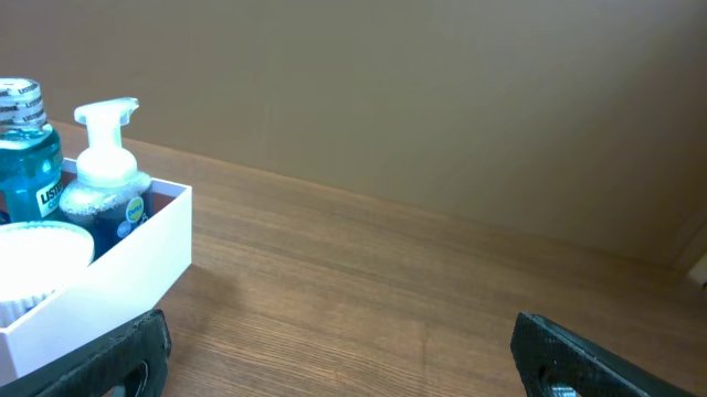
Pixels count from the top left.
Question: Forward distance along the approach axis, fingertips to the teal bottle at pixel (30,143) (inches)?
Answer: Something like 7.6 in.

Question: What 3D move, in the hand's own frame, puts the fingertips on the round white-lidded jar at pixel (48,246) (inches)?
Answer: Shift 8.6 in left, 2.6 in down and 5.7 in forward.

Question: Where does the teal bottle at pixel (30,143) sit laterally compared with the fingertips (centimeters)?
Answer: Just about 24.7 cm left.

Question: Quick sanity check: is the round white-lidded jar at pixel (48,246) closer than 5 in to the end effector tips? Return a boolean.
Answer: false

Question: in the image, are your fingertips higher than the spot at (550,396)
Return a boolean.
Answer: True.

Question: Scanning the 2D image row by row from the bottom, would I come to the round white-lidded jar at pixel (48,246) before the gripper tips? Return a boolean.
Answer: False.

